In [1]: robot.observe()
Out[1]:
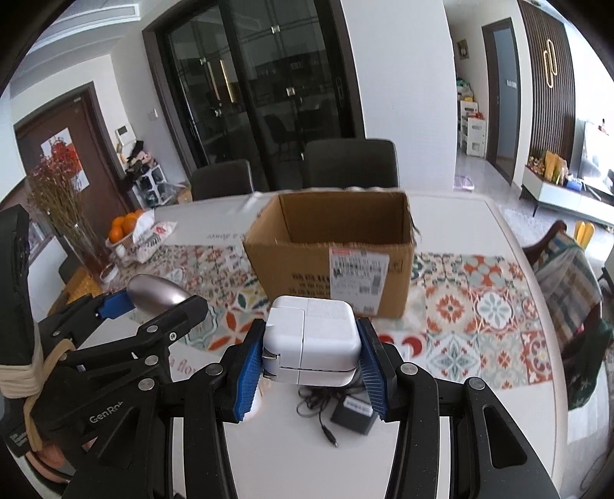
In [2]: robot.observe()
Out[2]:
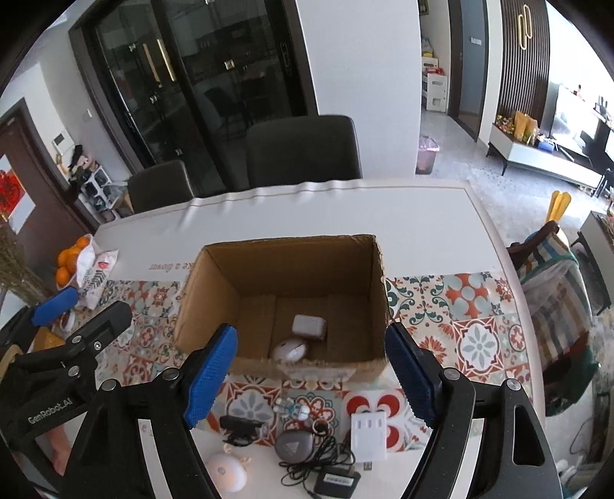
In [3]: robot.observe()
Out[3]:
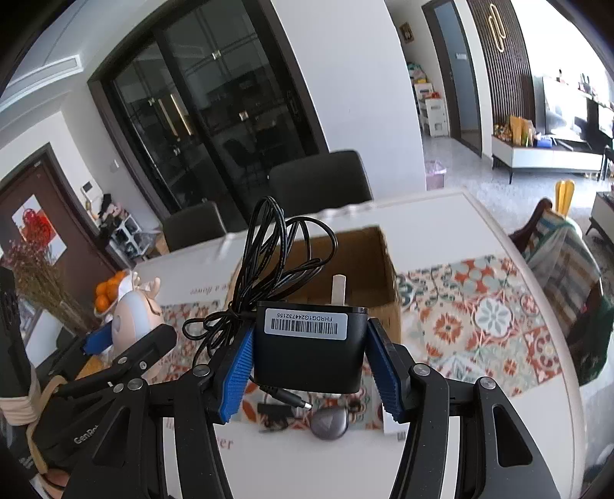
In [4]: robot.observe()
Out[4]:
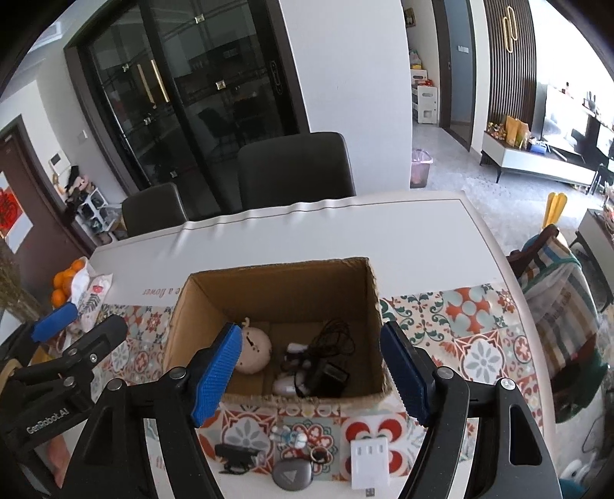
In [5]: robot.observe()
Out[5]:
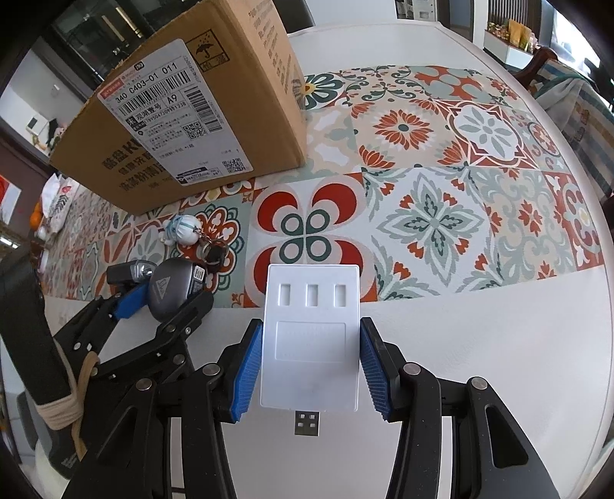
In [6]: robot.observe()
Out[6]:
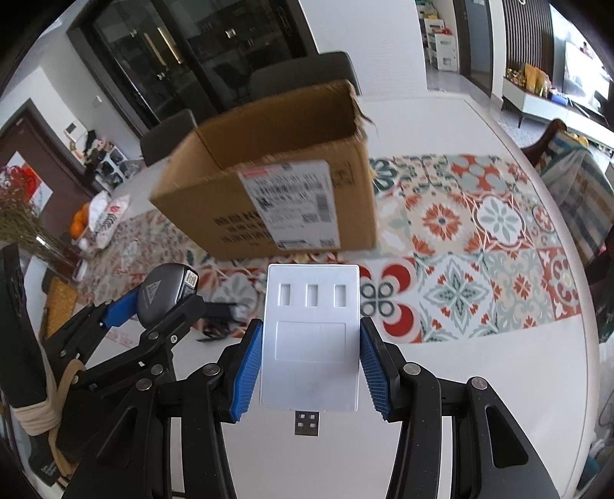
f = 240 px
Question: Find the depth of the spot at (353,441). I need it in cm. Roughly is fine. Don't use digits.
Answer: eighteen centimetres

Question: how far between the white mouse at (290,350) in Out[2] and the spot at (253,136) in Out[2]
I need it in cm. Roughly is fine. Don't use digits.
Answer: sixty-nine centimetres

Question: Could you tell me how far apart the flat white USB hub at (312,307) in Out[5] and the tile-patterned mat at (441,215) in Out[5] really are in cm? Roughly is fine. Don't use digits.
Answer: eleven centimetres

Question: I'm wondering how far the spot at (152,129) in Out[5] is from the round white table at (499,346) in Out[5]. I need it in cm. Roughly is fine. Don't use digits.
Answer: twenty-eight centimetres

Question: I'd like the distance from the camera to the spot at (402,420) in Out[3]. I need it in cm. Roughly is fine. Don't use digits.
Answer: six centimetres

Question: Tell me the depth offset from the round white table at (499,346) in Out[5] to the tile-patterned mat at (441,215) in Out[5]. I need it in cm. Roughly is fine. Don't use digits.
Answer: four centimetres

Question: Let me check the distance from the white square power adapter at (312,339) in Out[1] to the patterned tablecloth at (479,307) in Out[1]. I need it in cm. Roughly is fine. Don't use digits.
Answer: thirty-nine centimetres

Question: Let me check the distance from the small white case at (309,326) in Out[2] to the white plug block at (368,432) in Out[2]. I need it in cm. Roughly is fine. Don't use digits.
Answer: eighteen centimetres

